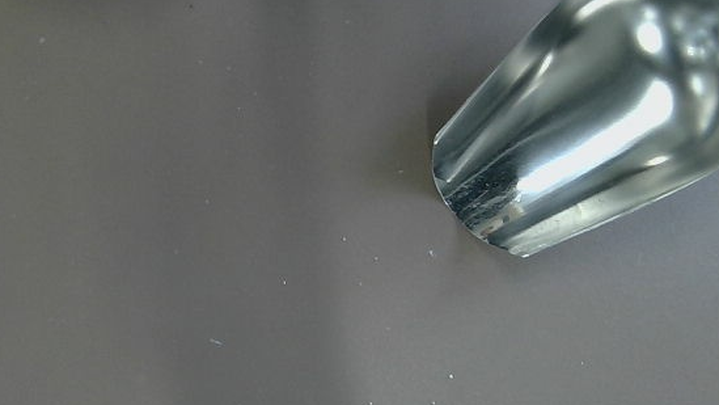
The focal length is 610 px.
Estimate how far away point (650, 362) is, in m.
0.299
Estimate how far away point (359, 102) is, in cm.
29.8
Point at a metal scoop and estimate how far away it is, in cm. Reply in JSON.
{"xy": [610, 109], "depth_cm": 26.5}
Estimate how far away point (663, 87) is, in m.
0.265
